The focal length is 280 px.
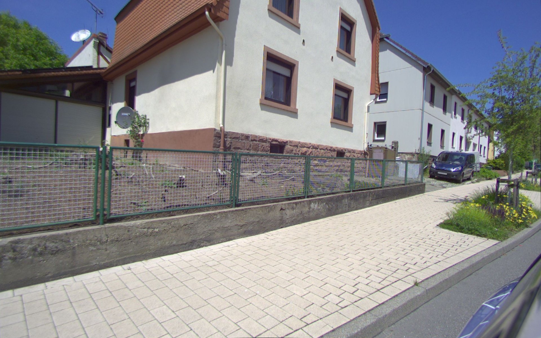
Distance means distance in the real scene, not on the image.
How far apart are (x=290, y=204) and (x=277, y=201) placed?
0.98 feet

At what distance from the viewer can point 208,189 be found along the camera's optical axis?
5.18 meters

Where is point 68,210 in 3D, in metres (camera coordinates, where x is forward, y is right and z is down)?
(3.13, -2.22, 0.49)

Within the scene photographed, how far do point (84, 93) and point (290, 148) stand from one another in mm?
14646

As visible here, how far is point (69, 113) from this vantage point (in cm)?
1334

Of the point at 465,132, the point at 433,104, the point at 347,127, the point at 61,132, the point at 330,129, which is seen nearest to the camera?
the point at 330,129

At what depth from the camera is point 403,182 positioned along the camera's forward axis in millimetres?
10733

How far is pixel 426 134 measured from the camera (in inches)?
773

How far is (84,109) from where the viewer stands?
543 inches

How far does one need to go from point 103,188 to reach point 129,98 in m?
10.2

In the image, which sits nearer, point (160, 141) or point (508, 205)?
point (508, 205)

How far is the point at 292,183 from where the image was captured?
6730 millimetres

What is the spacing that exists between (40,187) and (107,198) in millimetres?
1106

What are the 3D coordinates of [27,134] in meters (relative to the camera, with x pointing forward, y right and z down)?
(12.30, -10.51, -1.31)

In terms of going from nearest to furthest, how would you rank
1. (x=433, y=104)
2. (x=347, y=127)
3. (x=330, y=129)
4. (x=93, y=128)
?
(x=330, y=129) < (x=347, y=127) < (x=93, y=128) < (x=433, y=104)

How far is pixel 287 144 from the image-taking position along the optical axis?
942 centimetres

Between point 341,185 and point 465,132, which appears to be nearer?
point 341,185

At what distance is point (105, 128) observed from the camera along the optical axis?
567 inches

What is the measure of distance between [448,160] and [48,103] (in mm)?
22593

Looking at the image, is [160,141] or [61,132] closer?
[160,141]

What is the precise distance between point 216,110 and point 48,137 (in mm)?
10217

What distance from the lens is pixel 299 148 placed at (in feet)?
32.3

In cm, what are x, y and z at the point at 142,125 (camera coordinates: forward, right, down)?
(1060, -470, -146)
